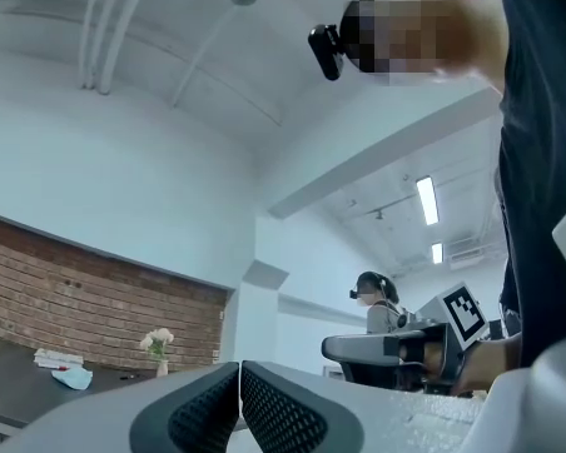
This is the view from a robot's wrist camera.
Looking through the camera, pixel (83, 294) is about 67.9 cm away.
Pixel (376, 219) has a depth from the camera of 351.5 cm.
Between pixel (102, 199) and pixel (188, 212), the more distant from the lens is pixel (188, 212).
